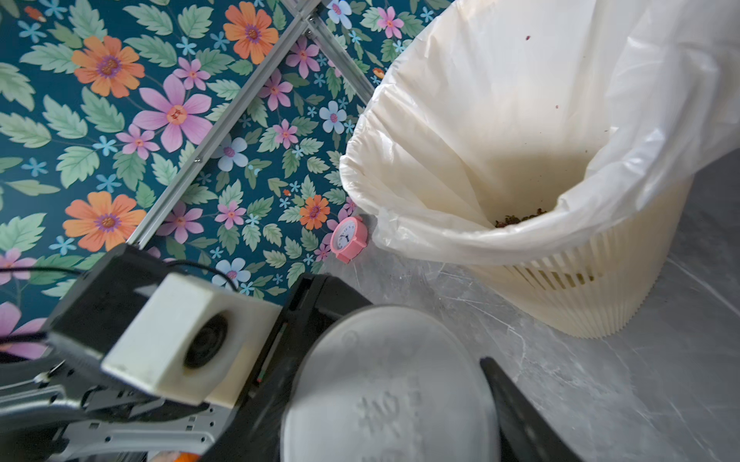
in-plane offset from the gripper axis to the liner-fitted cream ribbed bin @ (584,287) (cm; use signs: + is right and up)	(14.2, -3.1)
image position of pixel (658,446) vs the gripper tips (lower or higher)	lower
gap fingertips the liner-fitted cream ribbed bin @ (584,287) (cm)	16.8
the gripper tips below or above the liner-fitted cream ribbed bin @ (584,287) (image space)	below
